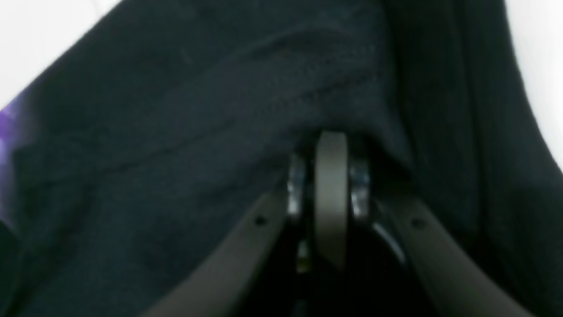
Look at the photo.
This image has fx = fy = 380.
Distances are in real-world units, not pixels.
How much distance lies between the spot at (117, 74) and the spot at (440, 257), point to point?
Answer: ~5.6 in
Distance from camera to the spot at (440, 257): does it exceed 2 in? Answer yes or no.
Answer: yes
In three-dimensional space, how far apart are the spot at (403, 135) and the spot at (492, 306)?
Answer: ~2.5 in
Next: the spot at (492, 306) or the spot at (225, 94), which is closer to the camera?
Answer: the spot at (492, 306)
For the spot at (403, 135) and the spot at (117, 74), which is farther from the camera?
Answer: the spot at (117, 74)
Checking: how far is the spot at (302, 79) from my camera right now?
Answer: ~5.0 in
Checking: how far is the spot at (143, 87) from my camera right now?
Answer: ~6.3 in
